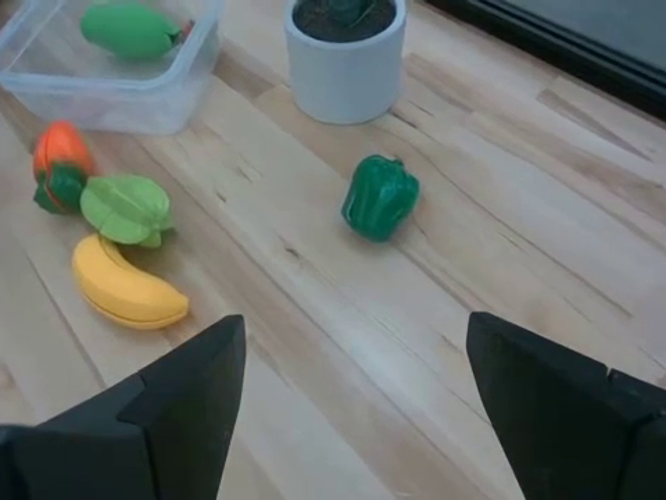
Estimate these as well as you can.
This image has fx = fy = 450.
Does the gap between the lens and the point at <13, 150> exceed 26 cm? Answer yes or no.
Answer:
Yes.
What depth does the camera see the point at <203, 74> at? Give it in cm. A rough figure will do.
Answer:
39 cm.
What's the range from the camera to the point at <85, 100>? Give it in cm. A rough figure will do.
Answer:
35 cm.
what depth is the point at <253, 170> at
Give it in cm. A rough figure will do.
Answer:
36 cm.
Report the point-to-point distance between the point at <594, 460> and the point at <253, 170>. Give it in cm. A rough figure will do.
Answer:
33 cm.
